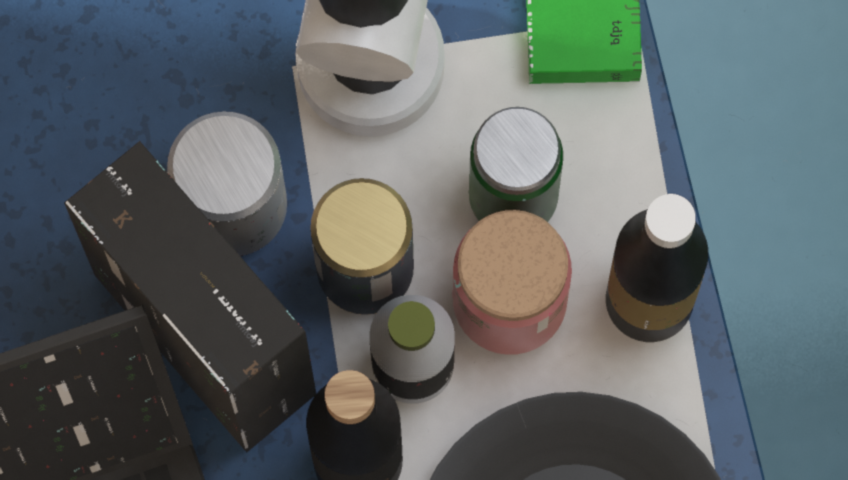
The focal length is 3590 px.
The depth at the can located at <362, 245> is 8 ft.
In camera coordinates, the bottle located at <354, 430> has a depth of 7 ft.
In this image, the depth of the jar located at <515, 164> is roughly 8 ft.
From the lens, the surface at <147, 164> is about 7 ft away.
The distance from the camera to the surface at <347, 271> is 8 ft.
Looking through the camera, the surface at <653, 6> is about 11 ft away.
From the viewpoint of this photo, the surface at <375, 401> is 7 ft away.
